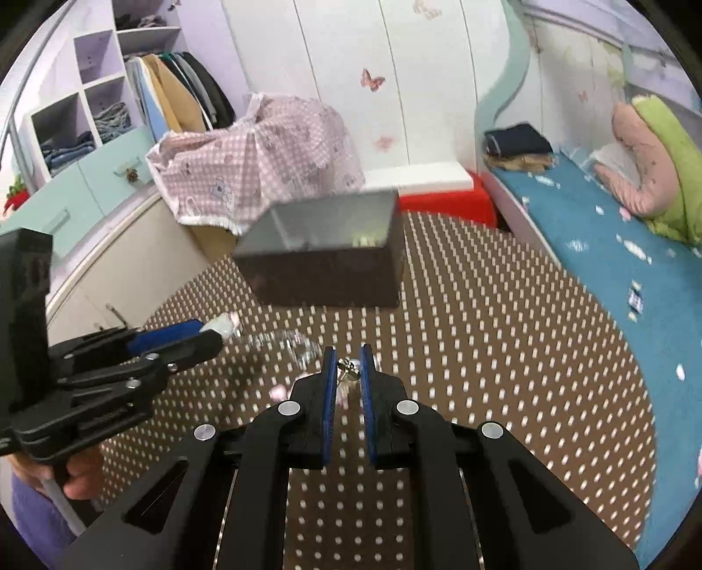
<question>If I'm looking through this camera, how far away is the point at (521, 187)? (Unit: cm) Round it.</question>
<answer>87 cm.</answer>
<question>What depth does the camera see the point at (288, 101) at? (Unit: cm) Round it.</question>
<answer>99 cm.</answer>
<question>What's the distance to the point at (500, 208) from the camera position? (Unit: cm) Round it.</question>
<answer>105 cm.</answer>
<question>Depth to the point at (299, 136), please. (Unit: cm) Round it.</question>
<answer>83 cm.</answer>
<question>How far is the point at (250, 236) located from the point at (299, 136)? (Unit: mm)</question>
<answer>765 mm.</answer>
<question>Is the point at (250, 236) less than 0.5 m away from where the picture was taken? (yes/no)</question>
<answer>Yes.</answer>
